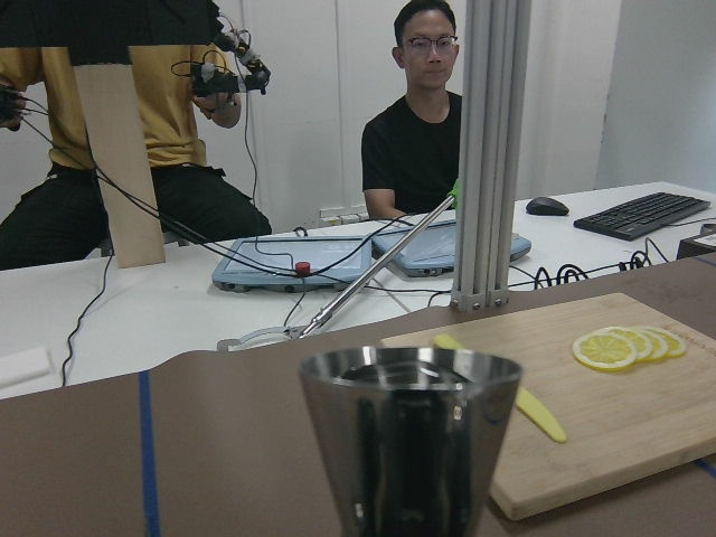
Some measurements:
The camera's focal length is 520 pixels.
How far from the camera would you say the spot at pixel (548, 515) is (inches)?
I'd say 14.1 in.
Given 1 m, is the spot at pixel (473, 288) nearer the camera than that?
Yes.
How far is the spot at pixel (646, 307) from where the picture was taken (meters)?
Somewhere near 0.615 m.
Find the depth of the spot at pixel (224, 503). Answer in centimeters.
37.4 cm or so.
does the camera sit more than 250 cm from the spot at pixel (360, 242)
No.
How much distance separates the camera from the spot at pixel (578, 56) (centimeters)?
Close to 230.4 cm.
